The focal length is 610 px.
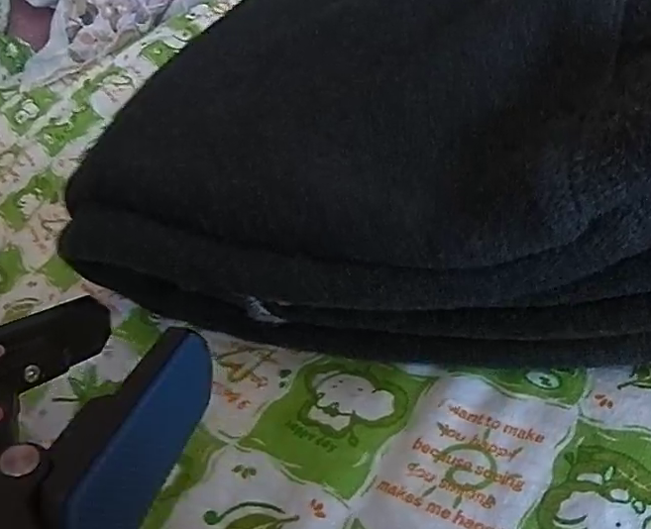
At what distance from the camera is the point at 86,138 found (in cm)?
35.6

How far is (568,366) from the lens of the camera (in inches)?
5.90

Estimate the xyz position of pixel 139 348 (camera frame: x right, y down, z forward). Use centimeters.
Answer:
(-6.8, 3.2, 21.4)

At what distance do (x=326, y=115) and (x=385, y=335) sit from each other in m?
0.067

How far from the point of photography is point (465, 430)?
6.07 inches

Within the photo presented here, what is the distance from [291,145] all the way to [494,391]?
0.091 m

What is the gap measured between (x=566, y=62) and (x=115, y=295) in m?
0.189

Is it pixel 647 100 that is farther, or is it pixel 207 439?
pixel 207 439

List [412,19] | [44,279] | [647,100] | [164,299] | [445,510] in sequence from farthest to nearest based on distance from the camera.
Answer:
[44,279], [164,299], [412,19], [445,510], [647,100]

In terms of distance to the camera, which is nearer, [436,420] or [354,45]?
[436,420]

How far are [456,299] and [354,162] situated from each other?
1.87 inches

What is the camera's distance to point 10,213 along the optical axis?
0.316 metres

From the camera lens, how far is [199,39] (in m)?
0.246

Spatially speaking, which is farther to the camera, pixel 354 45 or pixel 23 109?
pixel 23 109

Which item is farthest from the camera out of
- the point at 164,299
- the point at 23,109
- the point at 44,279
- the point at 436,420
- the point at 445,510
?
the point at 23,109

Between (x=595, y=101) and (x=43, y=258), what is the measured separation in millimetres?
257

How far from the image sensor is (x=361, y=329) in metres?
0.175

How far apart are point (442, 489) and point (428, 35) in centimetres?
13.0

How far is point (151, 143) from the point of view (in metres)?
0.198

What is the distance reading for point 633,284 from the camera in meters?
0.126

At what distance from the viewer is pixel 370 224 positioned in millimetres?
149

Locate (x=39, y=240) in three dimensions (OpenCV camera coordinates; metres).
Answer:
(-0.149, -0.006, 0.291)

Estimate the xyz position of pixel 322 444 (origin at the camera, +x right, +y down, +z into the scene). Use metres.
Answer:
(-0.002, 0.050, 0.163)
